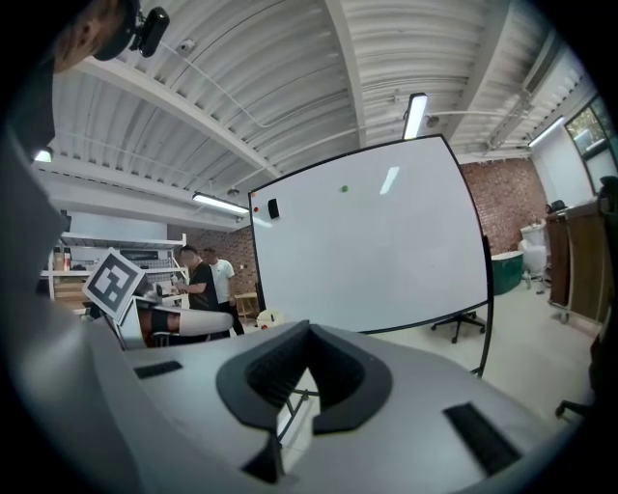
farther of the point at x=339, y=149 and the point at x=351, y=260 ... the point at x=339, y=149
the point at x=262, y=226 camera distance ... 831mm
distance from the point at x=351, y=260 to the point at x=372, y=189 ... 349mm
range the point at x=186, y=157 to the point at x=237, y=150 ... 837mm
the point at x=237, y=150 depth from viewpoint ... 1577mm
